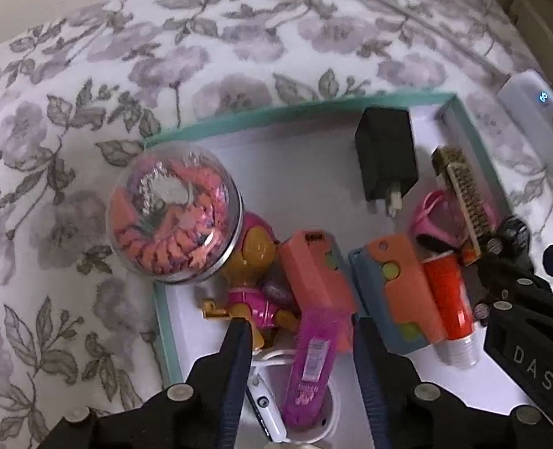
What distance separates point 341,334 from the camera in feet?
0.51

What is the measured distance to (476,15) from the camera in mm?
315

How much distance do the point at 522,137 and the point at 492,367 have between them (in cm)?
20.7

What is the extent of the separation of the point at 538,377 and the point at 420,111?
22.3 centimetres

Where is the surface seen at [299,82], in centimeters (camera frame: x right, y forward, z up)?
(1.7, 26.7, 11.6)

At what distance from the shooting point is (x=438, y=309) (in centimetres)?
18.5

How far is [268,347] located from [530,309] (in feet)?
0.43

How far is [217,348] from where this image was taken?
0.20 m

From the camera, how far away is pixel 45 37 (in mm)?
306

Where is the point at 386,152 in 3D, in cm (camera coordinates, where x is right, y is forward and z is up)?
(6.5, 19.9, 4.4)

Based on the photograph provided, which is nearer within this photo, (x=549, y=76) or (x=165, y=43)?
(x=165, y=43)

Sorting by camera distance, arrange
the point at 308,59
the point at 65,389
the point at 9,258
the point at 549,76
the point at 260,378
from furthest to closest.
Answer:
the point at 549,76, the point at 308,59, the point at 9,258, the point at 65,389, the point at 260,378

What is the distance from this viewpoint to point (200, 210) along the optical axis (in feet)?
0.53

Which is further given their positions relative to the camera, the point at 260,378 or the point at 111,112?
the point at 111,112

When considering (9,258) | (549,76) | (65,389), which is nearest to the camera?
(65,389)

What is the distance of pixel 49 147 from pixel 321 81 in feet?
0.79

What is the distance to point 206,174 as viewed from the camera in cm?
17.0

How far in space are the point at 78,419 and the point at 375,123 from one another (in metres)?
0.21

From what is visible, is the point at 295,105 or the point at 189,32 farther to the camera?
the point at 189,32

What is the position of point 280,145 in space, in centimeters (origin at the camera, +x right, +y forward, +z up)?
(0.2, 24.3, 5.6)

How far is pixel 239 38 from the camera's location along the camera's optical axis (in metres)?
0.28

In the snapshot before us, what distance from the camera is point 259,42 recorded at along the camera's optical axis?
28.3 centimetres

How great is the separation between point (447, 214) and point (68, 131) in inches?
12.13
